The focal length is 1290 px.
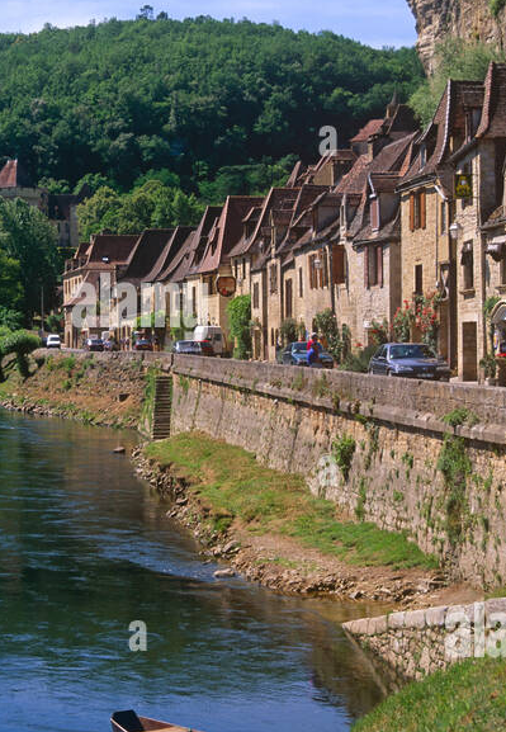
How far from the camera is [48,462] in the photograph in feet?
189

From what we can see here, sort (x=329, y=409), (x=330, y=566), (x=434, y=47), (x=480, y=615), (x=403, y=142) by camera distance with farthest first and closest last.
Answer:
1. (x=434, y=47)
2. (x=403, y=142)
3. (x=329, y=409)
4. (x=330, y=566)
5. (x=480, y=615)

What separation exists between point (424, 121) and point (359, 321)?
23.3m

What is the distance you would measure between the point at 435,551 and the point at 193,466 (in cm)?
2395

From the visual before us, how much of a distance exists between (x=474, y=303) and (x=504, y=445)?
58.9 ft

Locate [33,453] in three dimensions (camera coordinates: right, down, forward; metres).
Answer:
(-10.47, 4.18, 60.91)

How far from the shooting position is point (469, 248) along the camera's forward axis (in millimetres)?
42940

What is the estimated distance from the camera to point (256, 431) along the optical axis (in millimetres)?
47818

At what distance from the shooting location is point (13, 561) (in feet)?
116

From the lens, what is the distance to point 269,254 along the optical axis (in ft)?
237

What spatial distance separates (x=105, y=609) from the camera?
97.9ft

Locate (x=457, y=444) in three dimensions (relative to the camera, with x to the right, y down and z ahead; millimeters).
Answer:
(4227, 1640, 27381)

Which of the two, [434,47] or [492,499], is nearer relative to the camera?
[492,499]

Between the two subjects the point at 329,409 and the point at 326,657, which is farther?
the point at 329,409

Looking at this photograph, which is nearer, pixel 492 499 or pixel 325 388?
pixel 492 499

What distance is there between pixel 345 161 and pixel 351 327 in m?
19.9

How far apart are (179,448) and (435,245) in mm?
16707

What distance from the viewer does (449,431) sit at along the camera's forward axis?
2784 cm

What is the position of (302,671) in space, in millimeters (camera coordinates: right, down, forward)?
(904, 5689, 24185)

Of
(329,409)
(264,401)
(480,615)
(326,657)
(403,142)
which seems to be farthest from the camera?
(403,142)

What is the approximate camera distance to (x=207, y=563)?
35.3 metres

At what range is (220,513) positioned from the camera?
41.0 meters

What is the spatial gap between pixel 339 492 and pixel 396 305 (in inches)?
647
